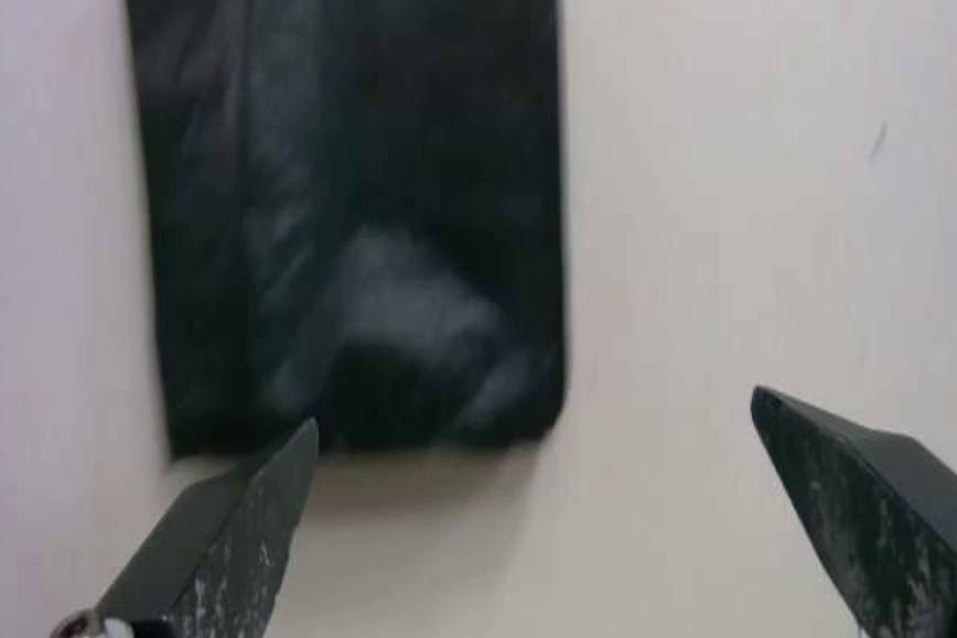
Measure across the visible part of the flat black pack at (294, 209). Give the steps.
Actual span ≈ 31.6 cm
Opposite edges: (149, 212), (561, 204)
Span in the image = √((561 − 149)² + (212 − 204)²) = 412 px
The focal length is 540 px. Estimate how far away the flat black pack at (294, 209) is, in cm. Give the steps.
Distance from the camera = focal length × actual span ÷ span in the image = 540 × 31.6 ÷ 412 = 41.4 cm
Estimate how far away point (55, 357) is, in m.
0.457
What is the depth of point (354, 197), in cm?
40.1
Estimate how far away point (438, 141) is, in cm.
40.2
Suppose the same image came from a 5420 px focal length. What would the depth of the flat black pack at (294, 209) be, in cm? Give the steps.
Distance from the camera = focal length × actual span ÷ span in the image = 5420 × 31.6 ÷ 412 = 415.7 cm
